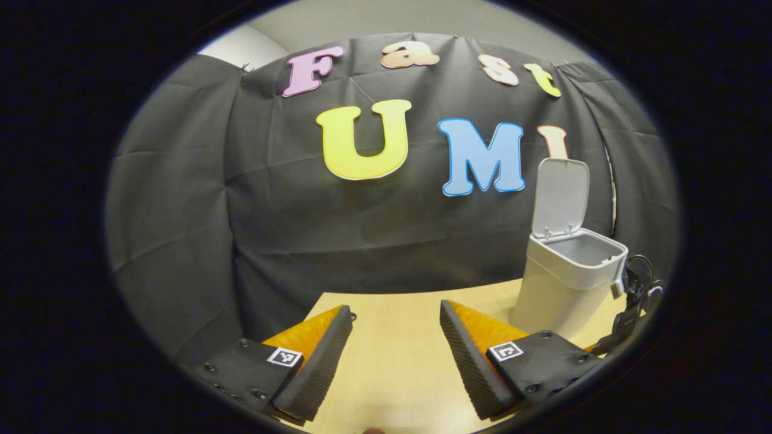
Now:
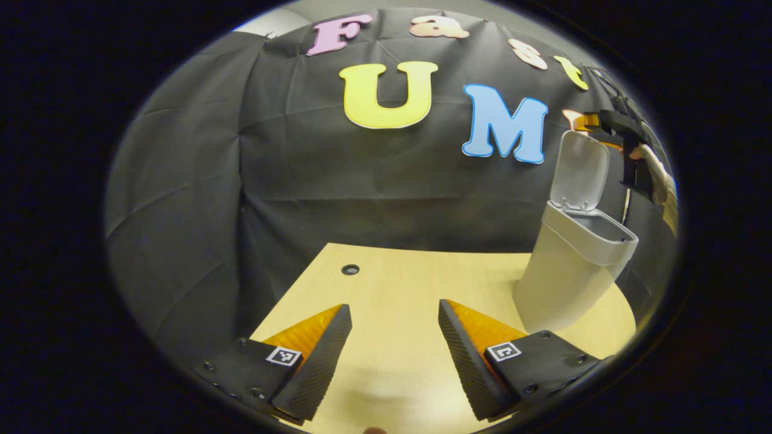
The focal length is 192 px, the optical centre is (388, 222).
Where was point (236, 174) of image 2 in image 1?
[227, 226]
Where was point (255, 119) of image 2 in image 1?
[239, 170]
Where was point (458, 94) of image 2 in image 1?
[433, 132]
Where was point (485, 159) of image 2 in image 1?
[466, 196]
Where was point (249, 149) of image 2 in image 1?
[236, 202]
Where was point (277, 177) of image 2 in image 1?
[267, 230]
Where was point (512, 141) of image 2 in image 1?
[491, 173]
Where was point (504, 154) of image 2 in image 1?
[484, 188]
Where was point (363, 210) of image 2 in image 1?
[354, 260]
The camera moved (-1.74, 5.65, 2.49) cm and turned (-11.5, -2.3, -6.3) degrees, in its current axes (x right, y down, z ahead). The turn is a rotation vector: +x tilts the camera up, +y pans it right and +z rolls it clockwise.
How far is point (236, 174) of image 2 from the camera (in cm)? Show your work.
Match in image 1: (227, 226)
Lens distortion: too large to triangulate
Depth ≈ 68.8 cm
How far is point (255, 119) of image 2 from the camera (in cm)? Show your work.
Match in image 1: (239, 170)
Lens distortion: too large to triangulate
Depth ≈ 61.1 cm
